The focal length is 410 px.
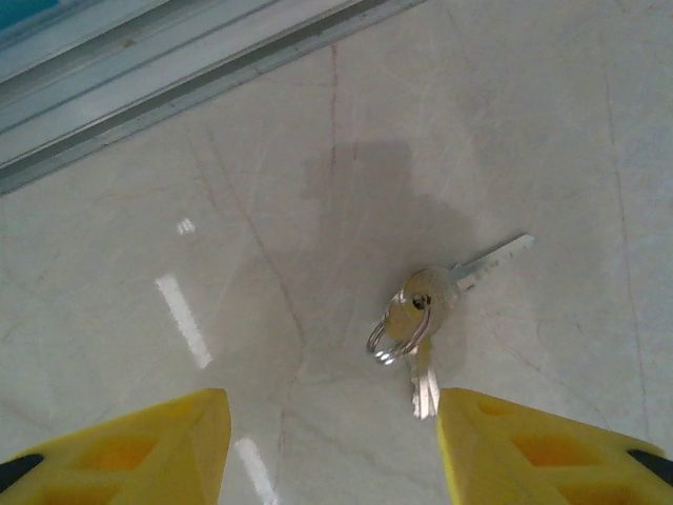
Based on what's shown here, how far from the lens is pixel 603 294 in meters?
0.114

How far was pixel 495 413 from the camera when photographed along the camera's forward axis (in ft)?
0.251

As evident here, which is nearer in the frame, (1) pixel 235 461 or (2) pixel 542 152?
(2) pixel 542 152

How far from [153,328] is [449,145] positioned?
0.331ft

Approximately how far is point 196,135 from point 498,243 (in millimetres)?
89

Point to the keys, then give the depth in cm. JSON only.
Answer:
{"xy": [420, 316], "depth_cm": 11.3}

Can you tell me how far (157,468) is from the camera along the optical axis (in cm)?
5.9

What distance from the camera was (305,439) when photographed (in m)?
0.127

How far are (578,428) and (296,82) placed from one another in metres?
0.100

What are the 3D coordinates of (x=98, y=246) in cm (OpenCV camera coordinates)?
(-6.9, -0.2, 12.1)

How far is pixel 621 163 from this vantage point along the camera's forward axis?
0.108 metres

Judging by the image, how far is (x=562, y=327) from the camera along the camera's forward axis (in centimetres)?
11.7

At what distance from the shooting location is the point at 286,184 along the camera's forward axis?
0.376 feet

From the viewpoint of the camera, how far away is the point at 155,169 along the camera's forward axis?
0.116 m

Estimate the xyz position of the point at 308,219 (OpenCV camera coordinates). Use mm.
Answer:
(-6, -10, 116)
